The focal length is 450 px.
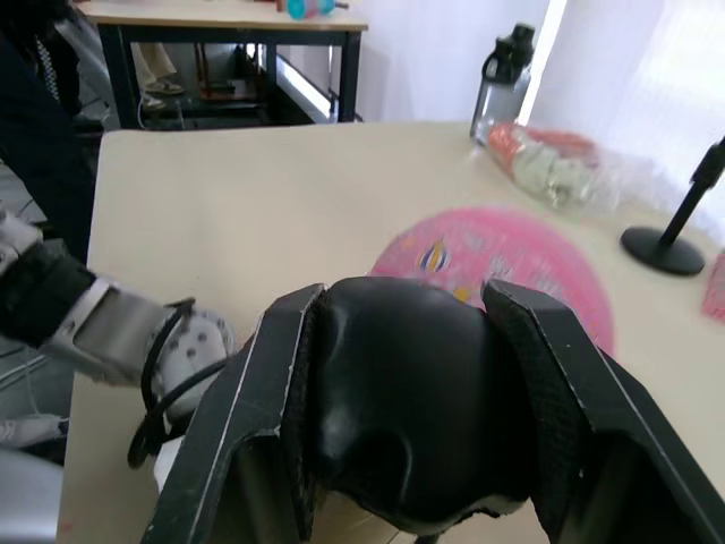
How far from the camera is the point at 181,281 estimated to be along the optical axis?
0.465 meters

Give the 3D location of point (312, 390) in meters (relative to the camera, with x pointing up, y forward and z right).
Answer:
(-0.020, 0.072, -0.009)

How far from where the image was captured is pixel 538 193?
68.5 centimetres

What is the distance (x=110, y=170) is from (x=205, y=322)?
469 mm

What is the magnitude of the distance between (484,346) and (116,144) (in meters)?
0.794

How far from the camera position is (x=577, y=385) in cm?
6.1

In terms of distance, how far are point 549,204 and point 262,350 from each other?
2.252 feet

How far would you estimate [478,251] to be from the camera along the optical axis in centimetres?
27.3

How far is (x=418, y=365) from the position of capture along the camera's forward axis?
71mm

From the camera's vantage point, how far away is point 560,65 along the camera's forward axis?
91.9 cm

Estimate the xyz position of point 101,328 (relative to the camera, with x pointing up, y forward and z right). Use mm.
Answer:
(-40, 284, -172)

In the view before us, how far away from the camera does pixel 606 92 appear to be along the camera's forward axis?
0.832 meters

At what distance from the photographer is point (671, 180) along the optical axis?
2.230 feet

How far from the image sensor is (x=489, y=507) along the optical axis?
0.067 meters

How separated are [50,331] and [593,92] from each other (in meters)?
0.954

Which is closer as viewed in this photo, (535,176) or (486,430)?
(486,430)

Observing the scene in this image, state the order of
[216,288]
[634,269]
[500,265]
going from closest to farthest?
[500,265]
[216,288]
[634,269]

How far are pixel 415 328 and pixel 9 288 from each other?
0.946 feet

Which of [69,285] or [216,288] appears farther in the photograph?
[216,288]

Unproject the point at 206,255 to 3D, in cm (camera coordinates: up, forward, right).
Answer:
(1.3, 50.5, -18.2)

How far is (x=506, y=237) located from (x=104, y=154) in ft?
2.147

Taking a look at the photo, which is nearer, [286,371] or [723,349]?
[286,371]

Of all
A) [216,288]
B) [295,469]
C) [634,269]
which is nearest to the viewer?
[295,469]
